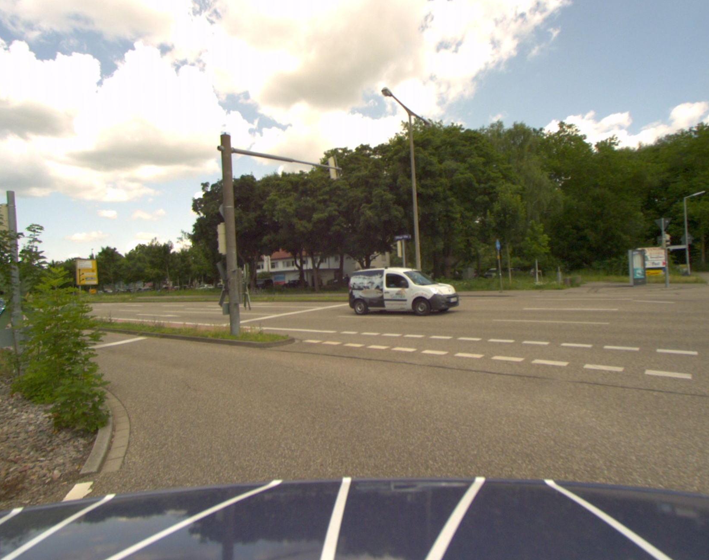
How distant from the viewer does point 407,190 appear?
30.0 m

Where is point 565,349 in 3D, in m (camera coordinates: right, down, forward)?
(4.05, 1.35, 7.70)

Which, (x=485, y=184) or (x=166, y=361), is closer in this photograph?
(x=166, y=361)

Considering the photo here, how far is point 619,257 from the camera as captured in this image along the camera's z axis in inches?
1565

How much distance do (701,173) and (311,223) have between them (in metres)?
45.4

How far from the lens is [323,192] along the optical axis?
117ft

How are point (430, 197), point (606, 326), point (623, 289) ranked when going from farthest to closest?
point (430, 197) > point (623, 289) > point (606, 326)

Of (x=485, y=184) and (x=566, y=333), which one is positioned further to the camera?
(x=485, y=184)

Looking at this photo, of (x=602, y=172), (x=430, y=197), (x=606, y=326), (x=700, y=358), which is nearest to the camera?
(x=700, y=358)

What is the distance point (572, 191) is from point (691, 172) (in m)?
12.5

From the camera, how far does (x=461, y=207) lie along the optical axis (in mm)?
34200

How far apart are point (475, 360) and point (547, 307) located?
8.86 m

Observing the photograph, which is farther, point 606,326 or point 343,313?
point 343,313

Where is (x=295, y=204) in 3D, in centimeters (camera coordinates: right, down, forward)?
(-550, -704, 3647)

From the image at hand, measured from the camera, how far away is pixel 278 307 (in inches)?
863

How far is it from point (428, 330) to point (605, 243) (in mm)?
38089

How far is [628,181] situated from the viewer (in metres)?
47.7

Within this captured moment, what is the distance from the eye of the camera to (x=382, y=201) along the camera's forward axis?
2991 centimetres

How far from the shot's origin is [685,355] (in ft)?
22.1

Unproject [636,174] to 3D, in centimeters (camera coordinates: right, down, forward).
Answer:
(3323, -1251, 4734)

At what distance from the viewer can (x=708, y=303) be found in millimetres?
13349

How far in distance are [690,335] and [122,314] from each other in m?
26.6

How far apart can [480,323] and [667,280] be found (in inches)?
991
